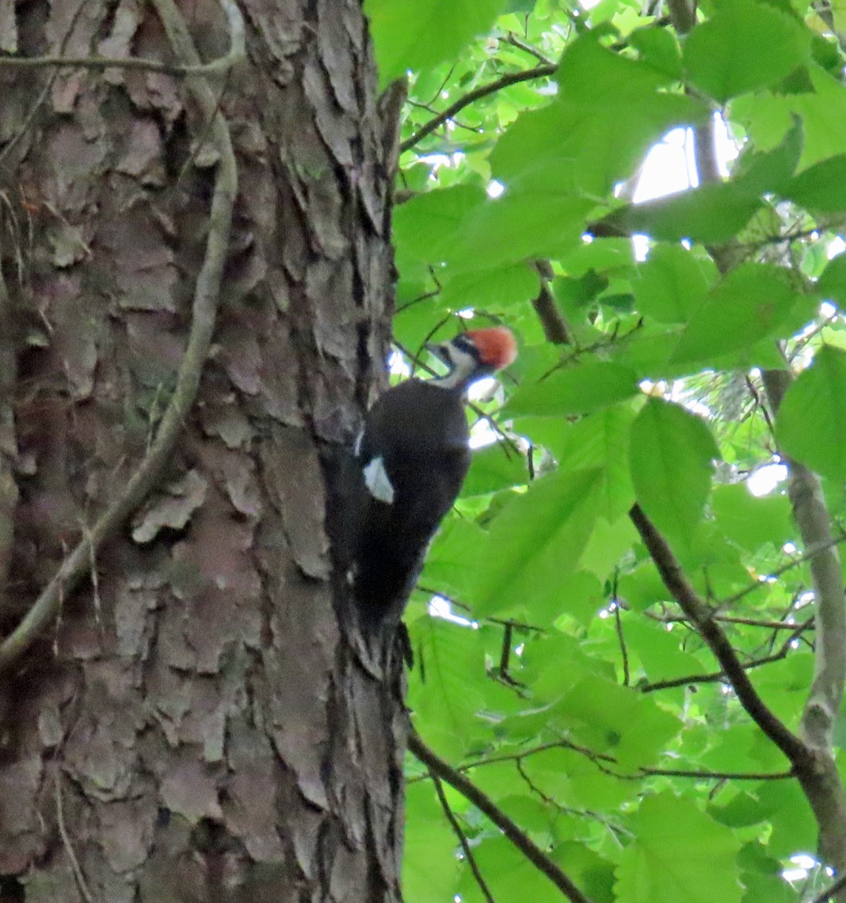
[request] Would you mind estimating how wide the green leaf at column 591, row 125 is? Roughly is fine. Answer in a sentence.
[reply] It's about 0.1 m across.
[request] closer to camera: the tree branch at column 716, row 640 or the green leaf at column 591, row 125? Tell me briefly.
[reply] The green leaf, by the look of it.
